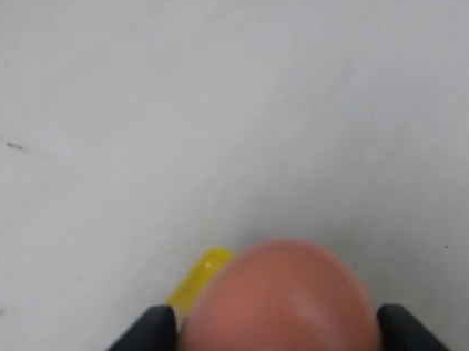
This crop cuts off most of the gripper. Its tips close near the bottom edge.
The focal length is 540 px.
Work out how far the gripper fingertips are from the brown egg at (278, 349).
2.6 cm
